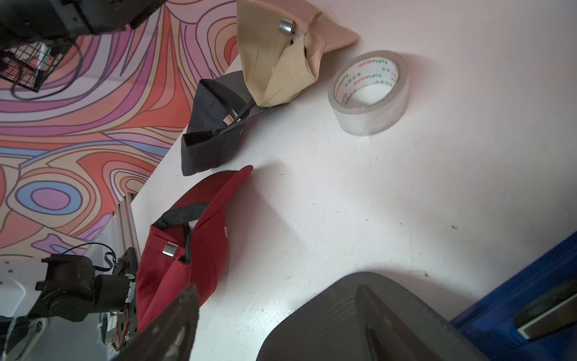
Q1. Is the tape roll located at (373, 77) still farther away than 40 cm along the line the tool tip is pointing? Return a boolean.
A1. False

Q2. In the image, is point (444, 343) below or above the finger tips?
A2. Below.

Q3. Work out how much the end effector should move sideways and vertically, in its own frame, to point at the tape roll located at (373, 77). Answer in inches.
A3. 5.5 in right; 3.2 in up.

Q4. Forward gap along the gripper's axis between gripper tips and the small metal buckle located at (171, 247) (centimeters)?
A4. ~18.7 cm.

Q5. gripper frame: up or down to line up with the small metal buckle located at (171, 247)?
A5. Down.

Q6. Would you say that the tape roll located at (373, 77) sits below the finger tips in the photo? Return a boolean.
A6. False.

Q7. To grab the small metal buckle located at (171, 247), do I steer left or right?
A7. Left.

